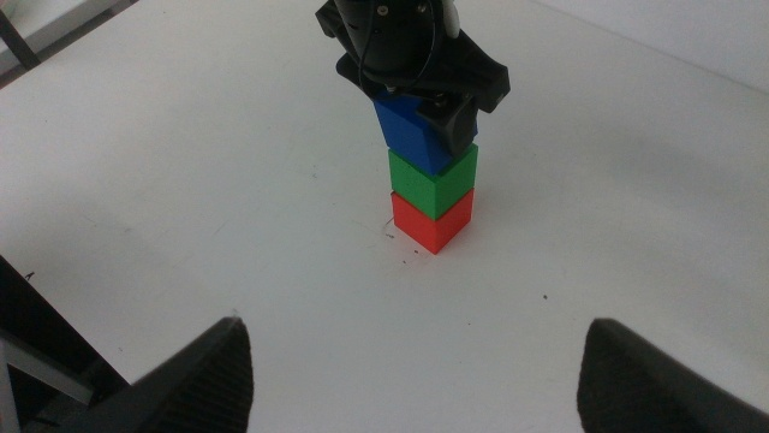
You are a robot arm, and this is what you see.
### The green cube is to the right of the end effector, true?
yes

### What forward distance along the gripper's axis separates the fingertips from the green cube?
Looks like 0.296 m.

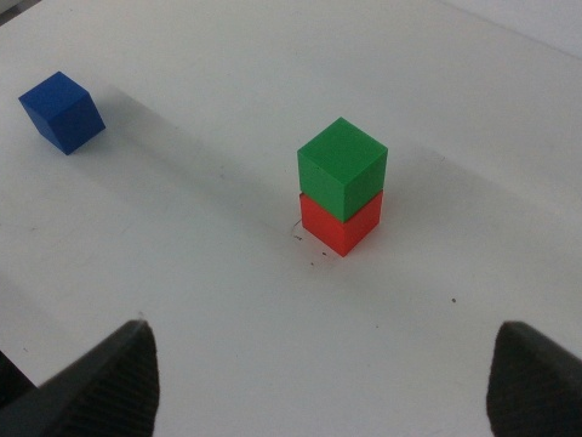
### The green cube is to the right of the end effector, true?
yes

### What forward distance along the gripper's axis separates the fingertips from the green cube?
Looks like 0.303 m.

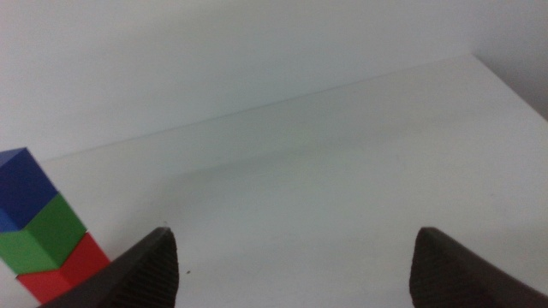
### The blue cube near (27, 189) is to the right of the end effector, true?
no

### What forward distance along the gripper's axis separates the fingertips from the blue cube near (27, 189)?
Looks like 0.194 m.

